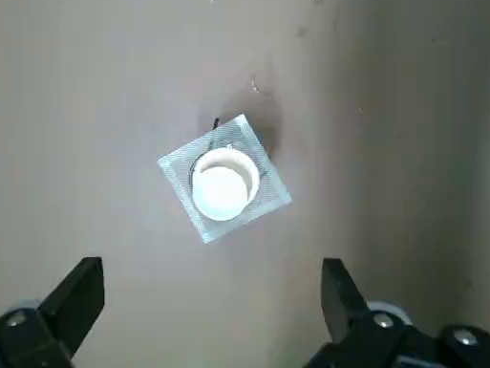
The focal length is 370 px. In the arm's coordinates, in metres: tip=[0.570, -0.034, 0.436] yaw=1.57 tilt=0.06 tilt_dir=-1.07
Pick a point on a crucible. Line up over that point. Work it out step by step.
Crucible: pixel (223, 184)
Where the gripper would land: (245, 146)
Offset right in the image ≈ -0.026 m
Offset up in the image ≈ -0.044 m
Image right, in the arm's axes = (cos(yaw), sin(yaw)) = (cos(1.57), sin(1.57)) = (0.001, 1.000)
Image up, in the arm's axes = (-sin(yaw), cos(yaw)) = (-1.000, 0.001)
Move = offset right · image right + offset up · image up = -0.026 · (0.001, 1.000) + (-0.044) · (-1.000, 0.001) = (0.044, -0.026) m
Target = tip + move = (0.570, -0.034) + (0.044, -0.026) = (0.614, -0.060) m
Length of the move = √(0.044² + (-0.026)²) = 0.051 m
Lined up to begin with (within 0.02 m)? 0.051 ≥ 0.02, so no
